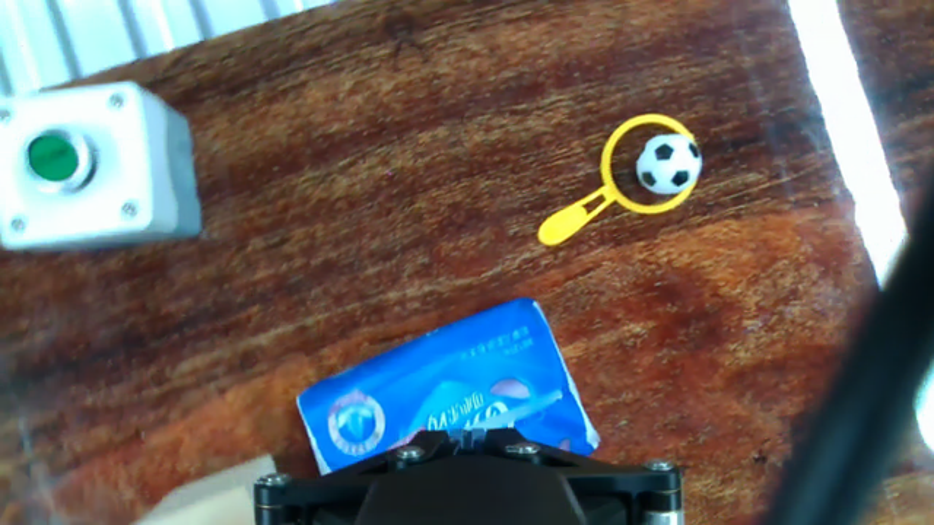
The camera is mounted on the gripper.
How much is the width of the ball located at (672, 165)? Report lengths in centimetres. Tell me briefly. Roughly 3.5 cm.
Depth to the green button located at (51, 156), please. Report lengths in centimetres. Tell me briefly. 31.1 cm or so.
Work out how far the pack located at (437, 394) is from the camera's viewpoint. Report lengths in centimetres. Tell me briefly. The depth is 35.3 cm.
